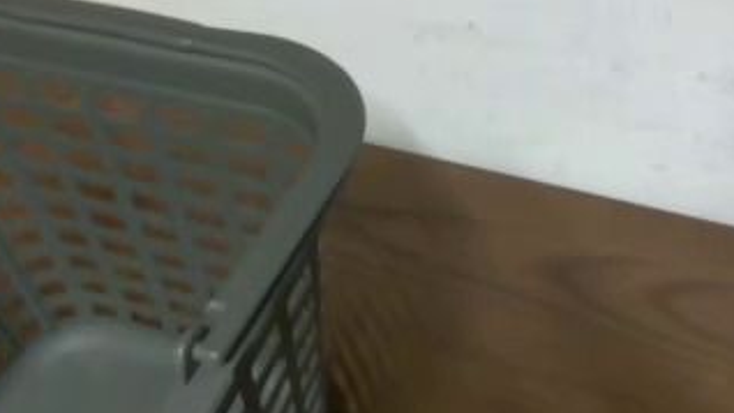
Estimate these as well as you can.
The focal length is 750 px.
camera range to pixel x=612, y=26: 22.0 in
camera depth of pixel x=259, y=144: 15.6 in
pixel x=21, y=234 or pixel x=125, y=65 farther away: Pixel x=21, y=234
farther object (pixel x=275, y=81 | pixel x=264, y=231): Pixel x=275, y=81
pixel x=204, y=386 camera range: 9.9 in
